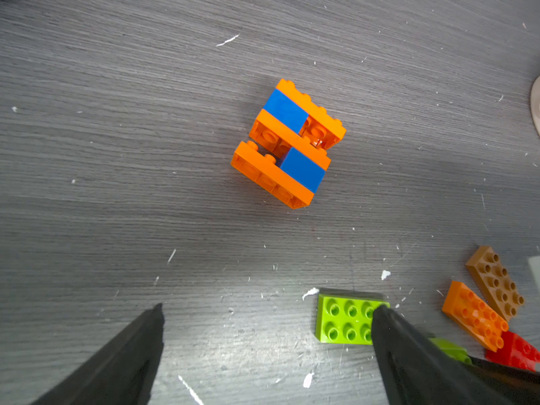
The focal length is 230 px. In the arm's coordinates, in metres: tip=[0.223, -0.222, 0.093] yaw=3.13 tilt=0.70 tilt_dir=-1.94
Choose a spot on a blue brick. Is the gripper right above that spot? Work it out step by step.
Blue brick: pixel (281, 107)
Where the gripper would land: (232, 287)
Offset right in the image ≈ 0.029 m
Offset up in the image ≈ 0.122 m
Image right, in the arm's axes = (cos(yaw), sin(yaw)) = (cos(3.13), sin(3.13)) = (-1.000, 0.012)
Image up, in the arm's axes = (-sin(yaw), cos(yaw)) = (-0.012, -1.000)
Move = offset right · image right + offset up · image up = 0.029 · (-1.000, 0.012) + 0.122 · (-0.012, -1.000) = (-0.030, -0.122) m
Goal = tip + move = (0.223, -0.222) + (-0.030, -0.122) = (0.193, -0.344) m
Distance to move = √((-0.030)² + (-0.122)²) = 0.126 m
Lined up (within 0.02 m)? 0.126 ≥ 0.02, so no
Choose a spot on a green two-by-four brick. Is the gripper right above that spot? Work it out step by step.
Green two-by-four brick: pixel (344, 314)
Where the gripper would land: (232, 287)
Offset right in the image ≈ 0.089 m
Offset up in the image ≈ -0.023 m
Image right, in the arm's axes = (cos(yaw), sin(yaw)) = (cos(3.13), sin(3.13)) = (-1.000, 0.012)
Image up, in the arm's axes = (-sin(yaw), cos(yaw)) = (-0.012, -1.000)
Move = offset right · image right + offset up · image up = 0.089 · (-1.000, 0.012) + (-0.023) · (-0.012, -1.000) = (-0.089, 0.024) m
Goal = tip + move = (0.223, -0.222) + (-0.089, 0.024) = (0.134, -0.198) m
Distance to move = √((-0.089)² + 0.024²) = 0.092 m
Lined up (within 0.02 m)? 0.092 ≥ 0.02, so no
